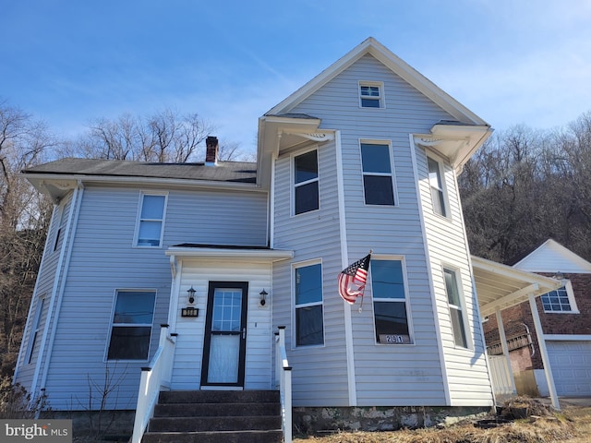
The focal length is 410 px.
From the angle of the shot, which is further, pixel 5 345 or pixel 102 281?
pixel 5 345

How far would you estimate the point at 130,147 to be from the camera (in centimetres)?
2903

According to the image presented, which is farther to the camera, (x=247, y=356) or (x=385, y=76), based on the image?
(x=385, y=76)

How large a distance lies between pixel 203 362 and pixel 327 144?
17.8ft

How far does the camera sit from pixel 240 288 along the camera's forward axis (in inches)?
345

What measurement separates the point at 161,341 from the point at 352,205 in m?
4.58

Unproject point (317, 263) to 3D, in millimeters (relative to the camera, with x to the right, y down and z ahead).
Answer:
(450, 871, 8555)

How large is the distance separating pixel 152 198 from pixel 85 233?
6.57ft

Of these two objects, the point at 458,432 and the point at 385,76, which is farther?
the point at 385,76

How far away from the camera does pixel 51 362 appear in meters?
9.70

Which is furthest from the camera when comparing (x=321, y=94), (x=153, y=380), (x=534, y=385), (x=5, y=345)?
(x=5, y=345)

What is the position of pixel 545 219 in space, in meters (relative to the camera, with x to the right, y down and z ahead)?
(16.76, -0.15, 27.70)

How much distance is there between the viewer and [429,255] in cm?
846

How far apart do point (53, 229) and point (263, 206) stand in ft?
20.4

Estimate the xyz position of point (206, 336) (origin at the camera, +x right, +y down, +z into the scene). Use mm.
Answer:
(-1791, 2311, 8297)

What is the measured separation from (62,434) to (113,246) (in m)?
5.07

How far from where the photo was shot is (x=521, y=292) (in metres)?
10.2

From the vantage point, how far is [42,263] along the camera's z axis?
11.9 meters

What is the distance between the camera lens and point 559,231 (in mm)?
26875

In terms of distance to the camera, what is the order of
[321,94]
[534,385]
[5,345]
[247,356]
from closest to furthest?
[247,356], [321,94], [534,385], [5,345]

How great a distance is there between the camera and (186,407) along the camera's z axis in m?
6.61

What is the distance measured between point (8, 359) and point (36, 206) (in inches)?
367

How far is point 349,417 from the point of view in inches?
280
